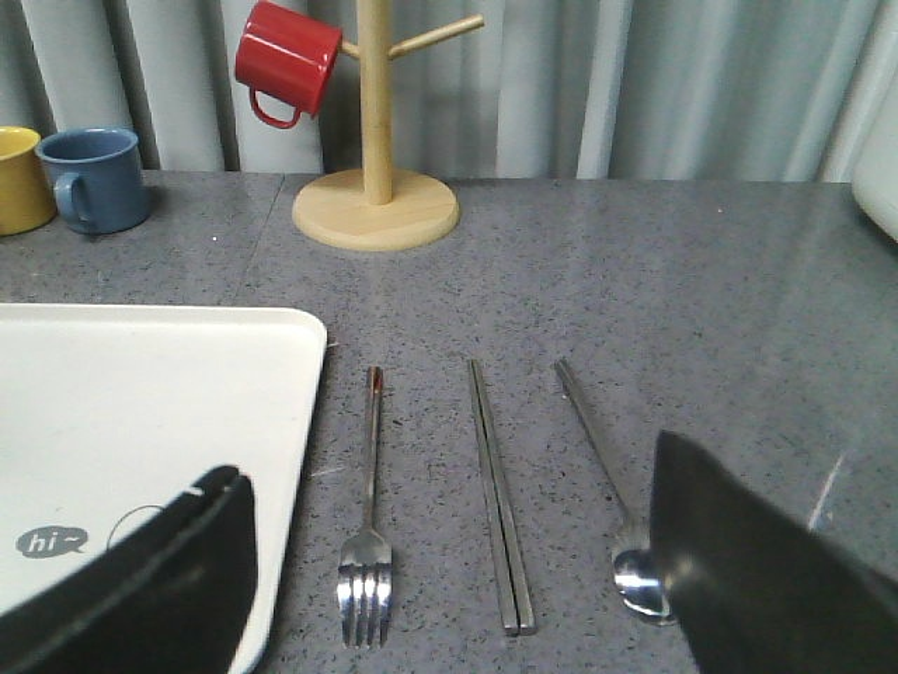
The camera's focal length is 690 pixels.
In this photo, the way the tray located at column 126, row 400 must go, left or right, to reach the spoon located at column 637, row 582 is right.
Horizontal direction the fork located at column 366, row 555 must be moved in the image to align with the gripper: right.
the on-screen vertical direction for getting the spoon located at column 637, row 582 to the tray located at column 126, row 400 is up
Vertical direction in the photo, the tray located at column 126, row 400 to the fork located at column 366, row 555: down.
